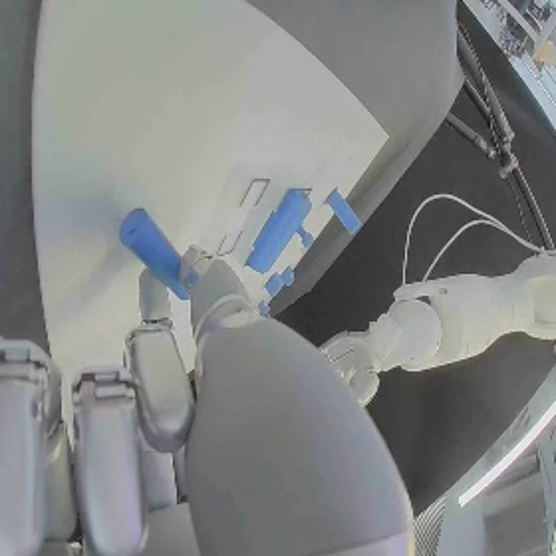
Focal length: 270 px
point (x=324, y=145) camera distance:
0.224 metres
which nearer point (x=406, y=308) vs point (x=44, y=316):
point (x=44, y=316)
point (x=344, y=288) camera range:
0.861 metres
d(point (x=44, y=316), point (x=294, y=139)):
0.178 metres
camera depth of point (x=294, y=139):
0.185 metres
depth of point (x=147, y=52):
0.074 metres
